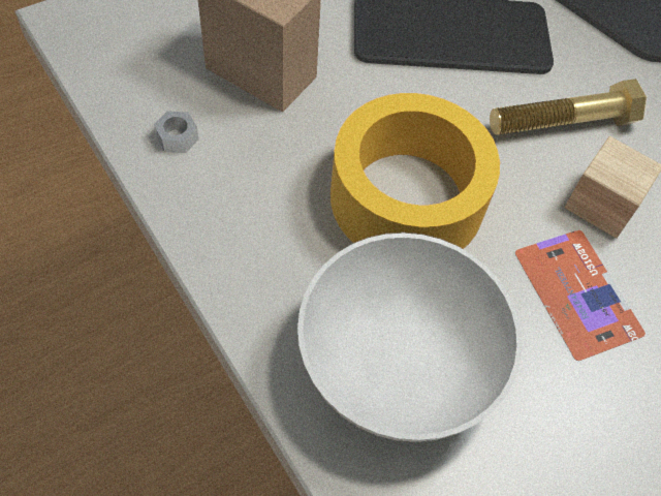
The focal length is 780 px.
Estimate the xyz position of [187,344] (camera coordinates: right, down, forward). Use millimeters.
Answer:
(-269, 182, 1491)

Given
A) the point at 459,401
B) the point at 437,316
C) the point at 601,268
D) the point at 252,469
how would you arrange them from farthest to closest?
the point at 252,469
the point at 601,268
the point at 437,316
the point at 459,401

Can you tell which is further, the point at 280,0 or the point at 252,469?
the point at 252,469

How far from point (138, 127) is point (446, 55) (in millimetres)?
239

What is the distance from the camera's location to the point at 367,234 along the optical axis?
0.501 meters

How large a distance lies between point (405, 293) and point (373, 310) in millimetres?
23

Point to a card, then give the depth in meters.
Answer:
[579, 295], 0.510 meters

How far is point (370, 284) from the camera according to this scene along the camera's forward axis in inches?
19.13

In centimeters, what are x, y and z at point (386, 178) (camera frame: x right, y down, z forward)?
(4.0, -4.9, 55.1)

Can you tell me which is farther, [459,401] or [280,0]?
[280,0]

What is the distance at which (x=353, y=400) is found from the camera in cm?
45.3

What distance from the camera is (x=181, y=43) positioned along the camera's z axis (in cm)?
60.5

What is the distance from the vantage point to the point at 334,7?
25.05 inches

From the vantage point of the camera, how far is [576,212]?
0.541m

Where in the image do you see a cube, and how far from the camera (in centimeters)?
(614, 186), 50.6 centimeters

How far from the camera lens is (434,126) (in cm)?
53.0

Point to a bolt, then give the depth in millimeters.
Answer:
(573, 110), 564 millimeters

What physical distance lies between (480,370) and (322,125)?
0.218m

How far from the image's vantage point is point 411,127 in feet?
1.759

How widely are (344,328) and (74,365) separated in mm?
1102
